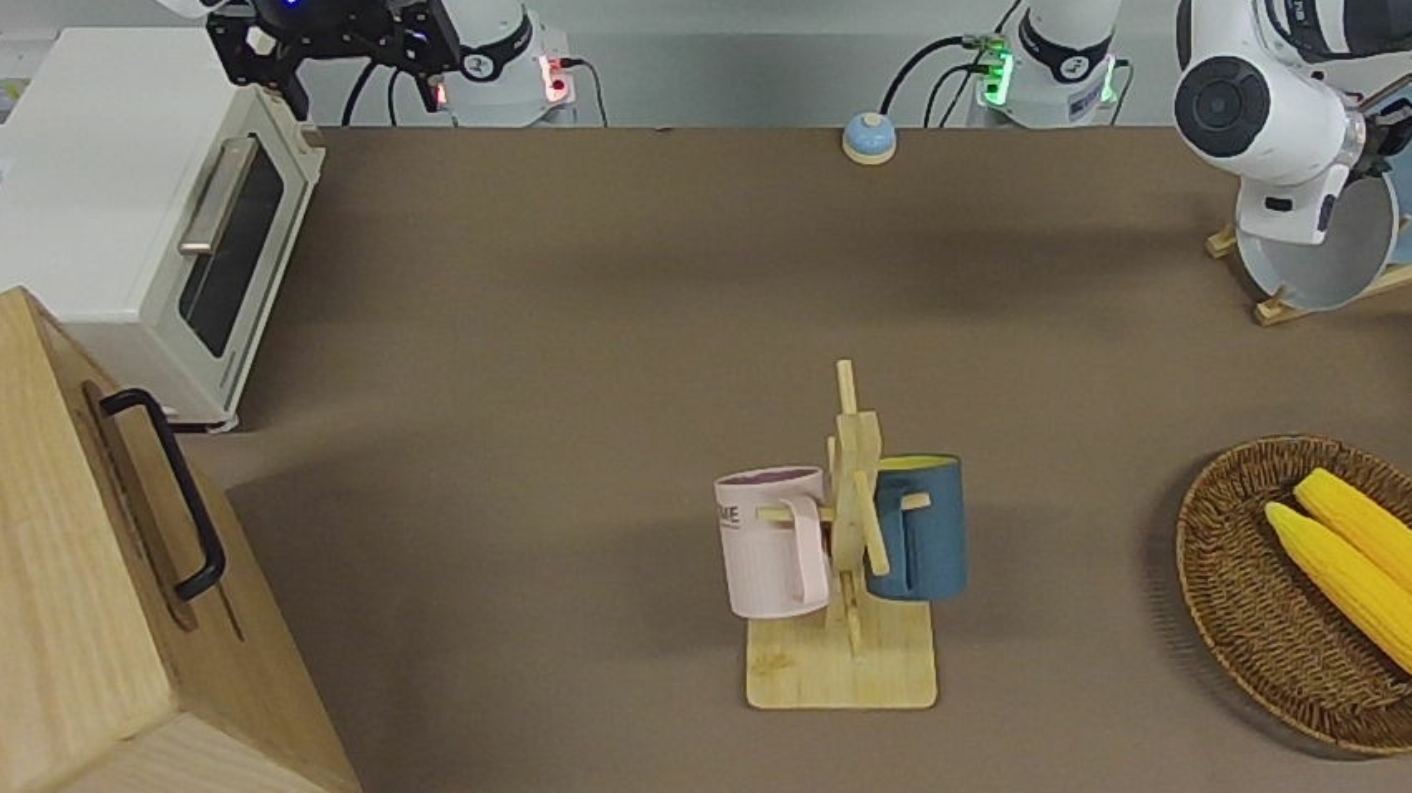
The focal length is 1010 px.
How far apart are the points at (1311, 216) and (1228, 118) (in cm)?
16.0
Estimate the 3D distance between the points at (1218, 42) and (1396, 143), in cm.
29.3
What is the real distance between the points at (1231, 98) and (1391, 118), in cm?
26.3
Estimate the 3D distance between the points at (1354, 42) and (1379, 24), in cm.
2.5
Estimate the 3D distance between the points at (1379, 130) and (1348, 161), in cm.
8.9
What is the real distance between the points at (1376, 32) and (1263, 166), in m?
0.11
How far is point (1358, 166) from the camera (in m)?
0.86
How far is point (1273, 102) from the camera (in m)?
0.72
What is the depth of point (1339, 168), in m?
0.81
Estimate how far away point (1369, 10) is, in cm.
69.7
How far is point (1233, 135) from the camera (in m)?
0.73
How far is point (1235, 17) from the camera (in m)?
0.74
